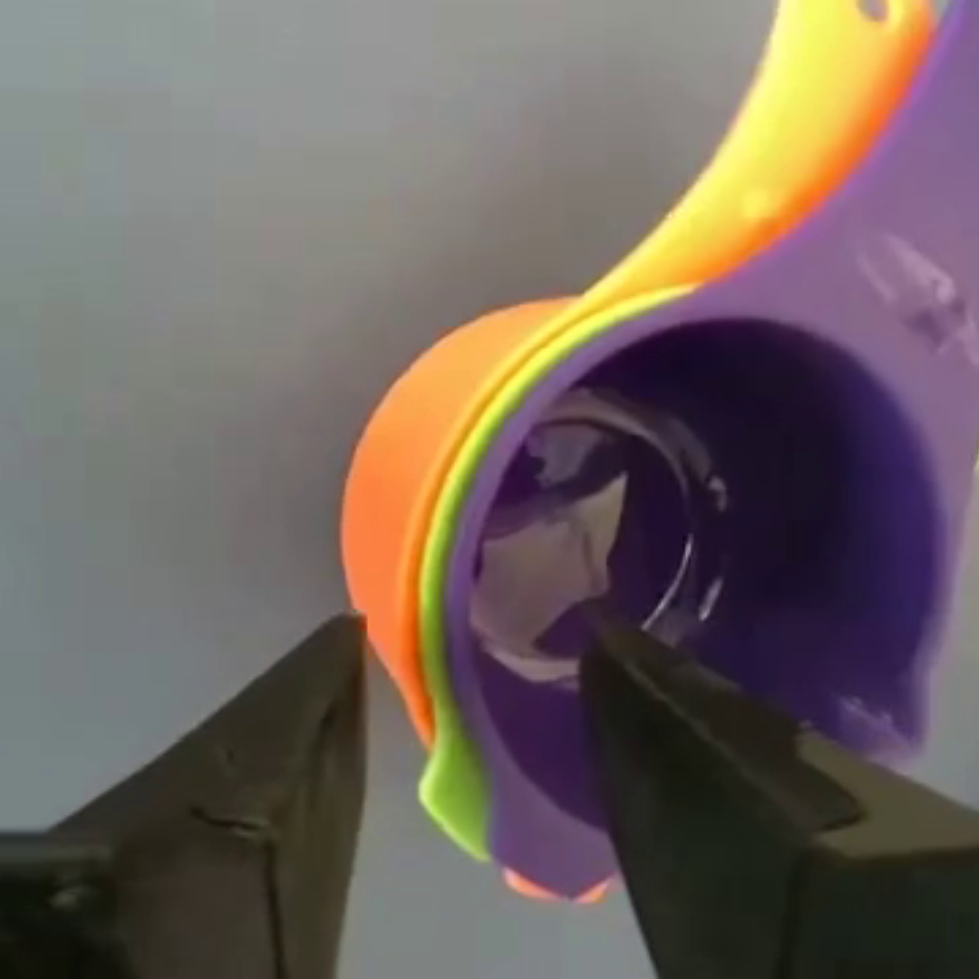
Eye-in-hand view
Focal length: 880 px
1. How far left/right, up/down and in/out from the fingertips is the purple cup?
1.6 in right / 1.4 in up / 0.4 in forward
